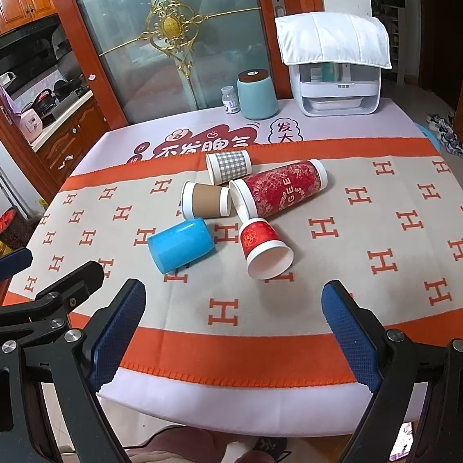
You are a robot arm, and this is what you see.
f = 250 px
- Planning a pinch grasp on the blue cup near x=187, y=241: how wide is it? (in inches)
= 2.7
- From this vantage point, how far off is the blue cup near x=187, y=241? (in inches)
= 16.6
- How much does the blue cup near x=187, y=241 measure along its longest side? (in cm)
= 10.7
